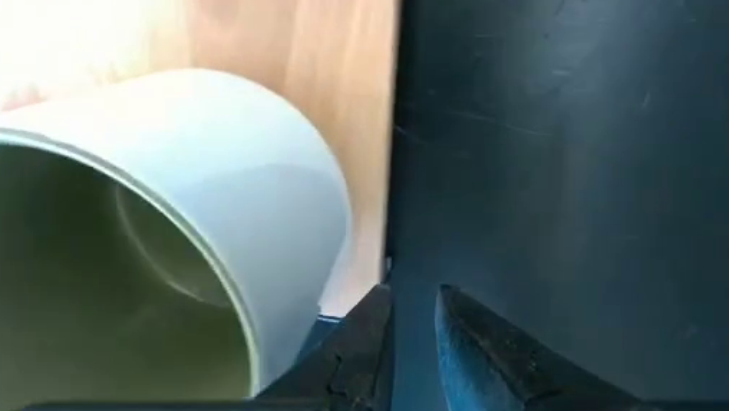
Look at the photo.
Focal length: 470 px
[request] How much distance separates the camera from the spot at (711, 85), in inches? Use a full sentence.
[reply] Looking through the camera, the spot at (711, 85) is about 7 in away.
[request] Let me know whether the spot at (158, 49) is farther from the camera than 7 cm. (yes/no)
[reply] yes
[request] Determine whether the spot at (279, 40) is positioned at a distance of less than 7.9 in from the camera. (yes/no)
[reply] yes
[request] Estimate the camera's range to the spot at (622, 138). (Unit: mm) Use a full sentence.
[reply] The spot at (622, 138) has a depth from the camera of 187 mm.
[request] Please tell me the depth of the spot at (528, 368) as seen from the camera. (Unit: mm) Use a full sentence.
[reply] From the lens, the spot at (528, 368) is about 65 mm away.
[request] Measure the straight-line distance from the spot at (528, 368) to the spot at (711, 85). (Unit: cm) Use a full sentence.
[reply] As the crow flies, the spot at (528, 368) to the spot at (711, 85) is 17 cm.
